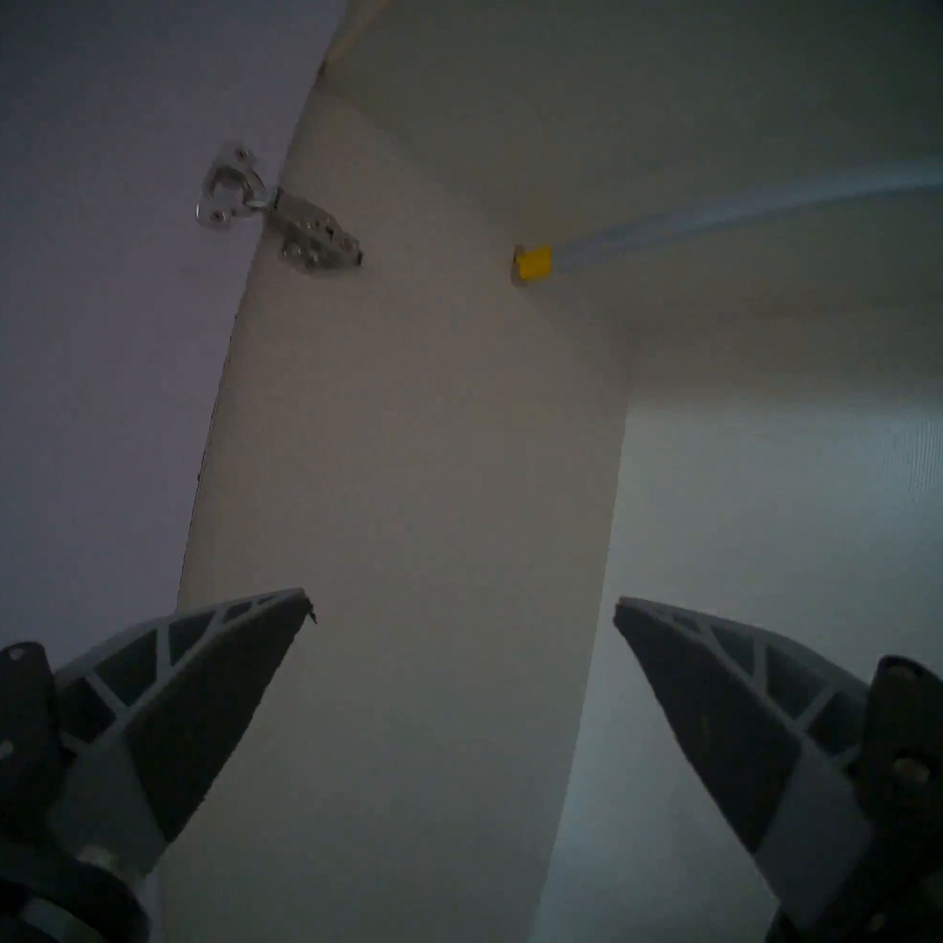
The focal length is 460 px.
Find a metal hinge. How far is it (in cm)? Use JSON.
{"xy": [235, 191], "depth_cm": 26.6}
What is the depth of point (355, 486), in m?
0.356
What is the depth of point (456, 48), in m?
0.266
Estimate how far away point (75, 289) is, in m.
0.216
